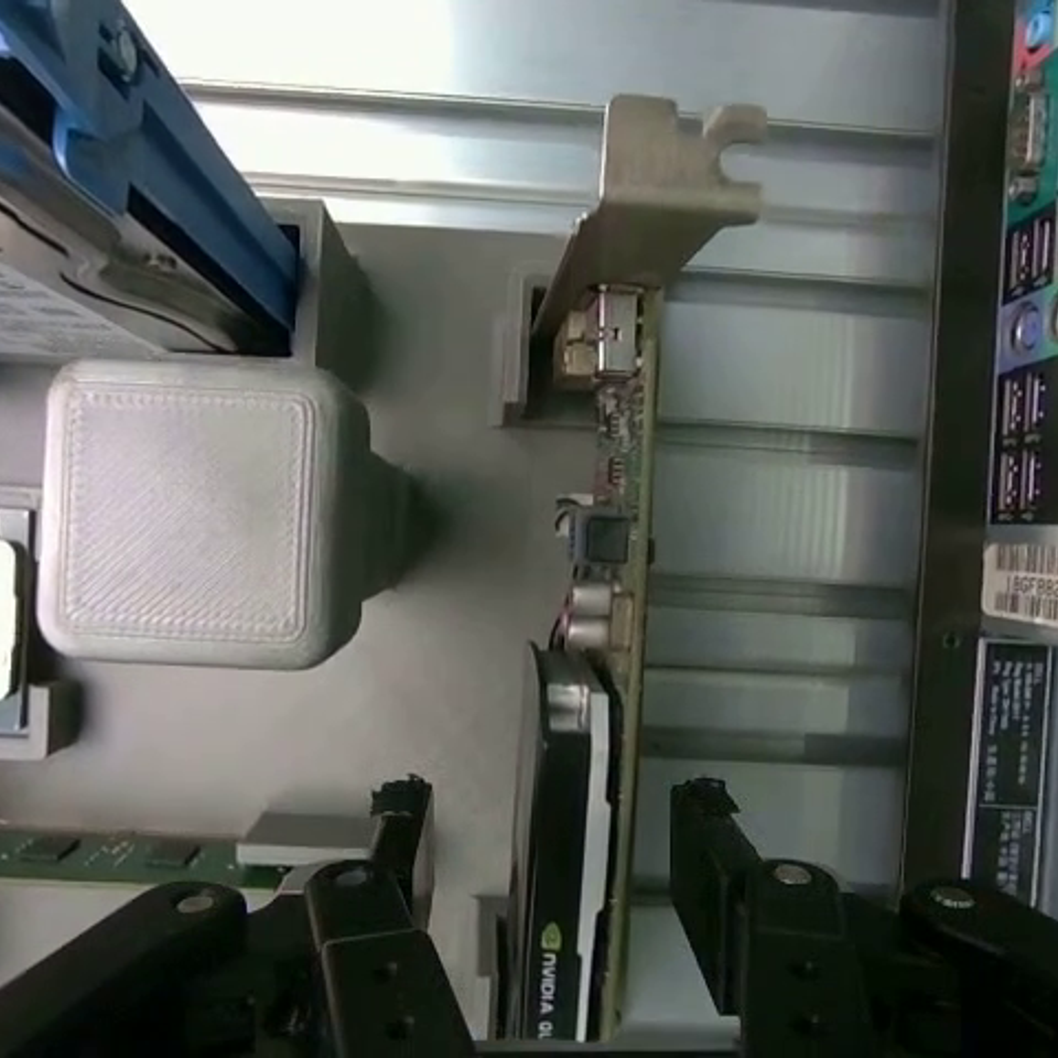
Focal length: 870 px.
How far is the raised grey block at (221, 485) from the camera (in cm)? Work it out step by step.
Actual span ≈ 2.8 cm
Opposite edges: (217, 666), (225, 359)
Apparent span = √((225 - 217)² + (666 - 359)²) = 307 px
Distance = focal length × actual span / apparent span = 870 × 2.8 / 307 = 7.9 cm
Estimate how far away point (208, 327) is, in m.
0.16
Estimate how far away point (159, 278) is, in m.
0.13
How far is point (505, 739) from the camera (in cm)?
22.2
